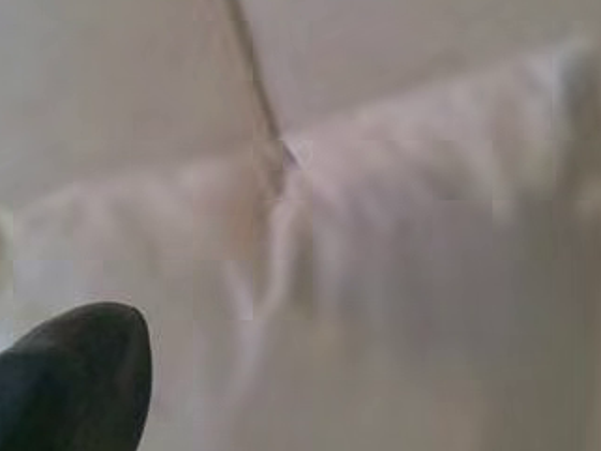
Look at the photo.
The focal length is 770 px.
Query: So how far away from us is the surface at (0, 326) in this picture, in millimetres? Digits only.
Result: 269
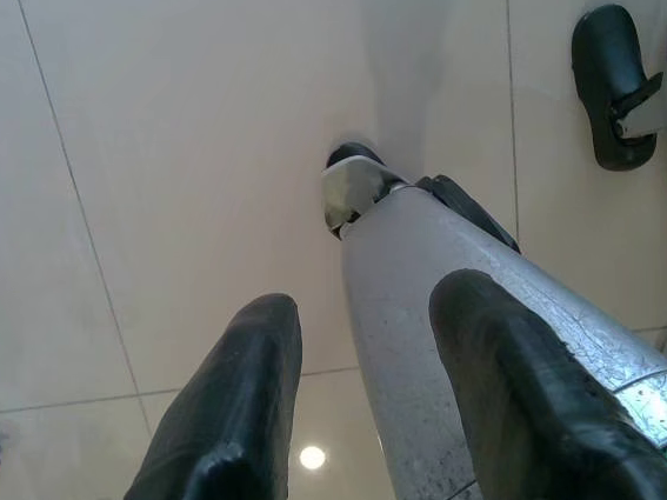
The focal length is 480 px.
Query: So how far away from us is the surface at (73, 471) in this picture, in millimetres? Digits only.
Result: 835
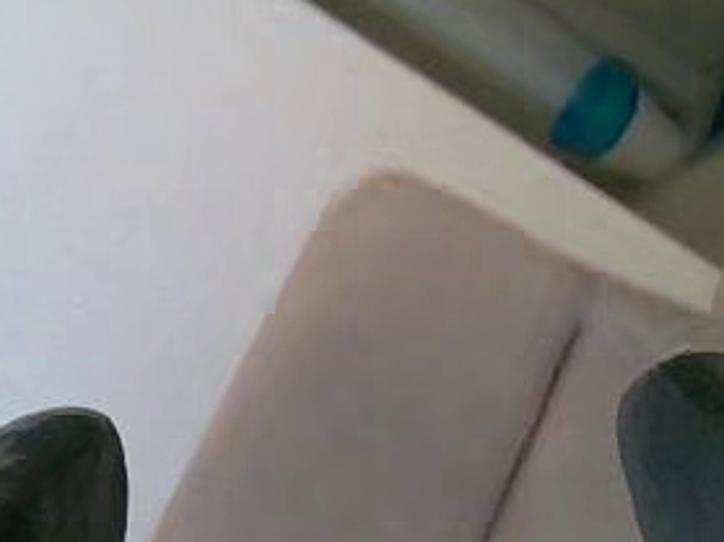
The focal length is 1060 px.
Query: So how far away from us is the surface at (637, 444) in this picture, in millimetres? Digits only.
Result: 110
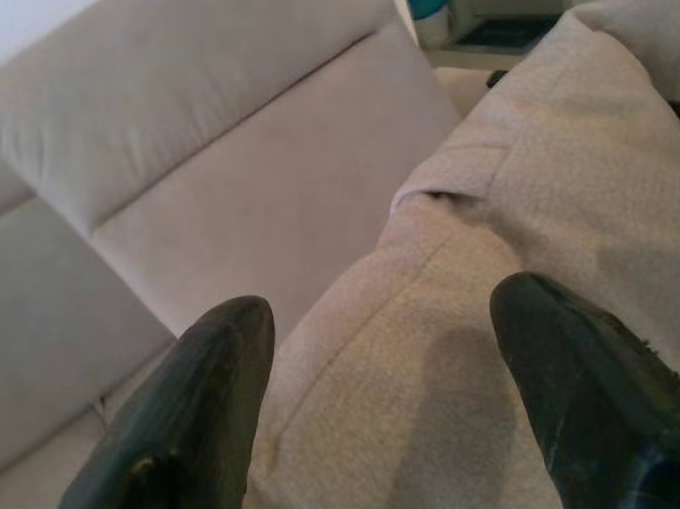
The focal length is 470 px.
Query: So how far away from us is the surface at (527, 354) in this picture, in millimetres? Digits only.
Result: 89
